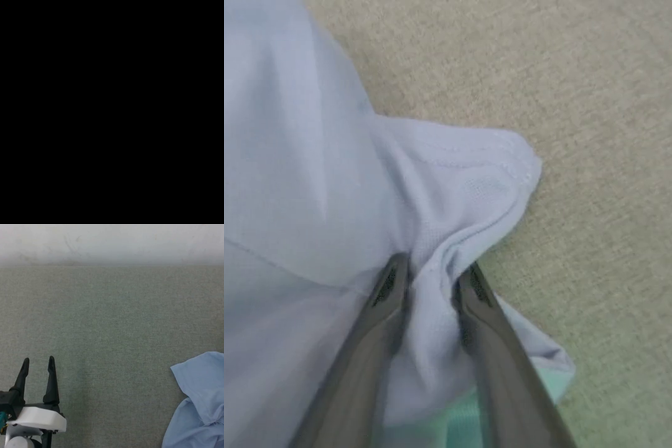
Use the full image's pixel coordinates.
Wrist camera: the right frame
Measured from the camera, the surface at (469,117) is 13.3cm away.
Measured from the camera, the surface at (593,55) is 13.3cm away.
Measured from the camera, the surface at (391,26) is 15.7cm away.
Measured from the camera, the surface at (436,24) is 15.3cm away.
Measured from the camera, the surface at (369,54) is 15.1cm away.
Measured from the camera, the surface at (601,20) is 13.9cm away.
